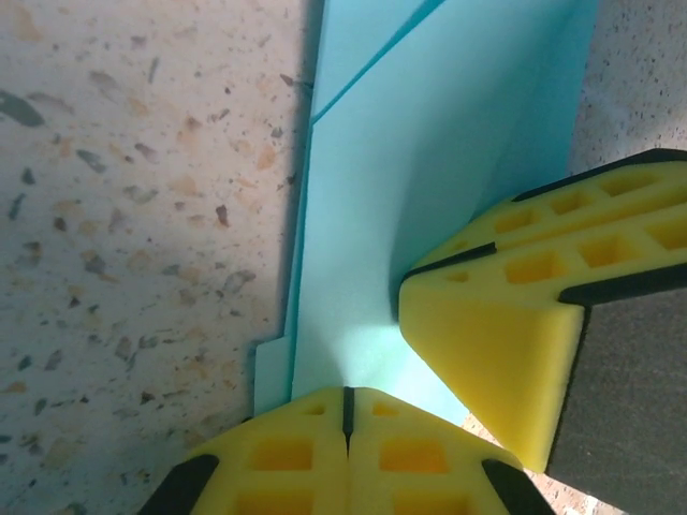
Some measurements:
The end effector points straight at the paper at (456, 122) after shifting 0.024 m to the right and 0.057 m up.
The gripper's remaining advance to be level with the paper at (456, 122) is 0.031 m.
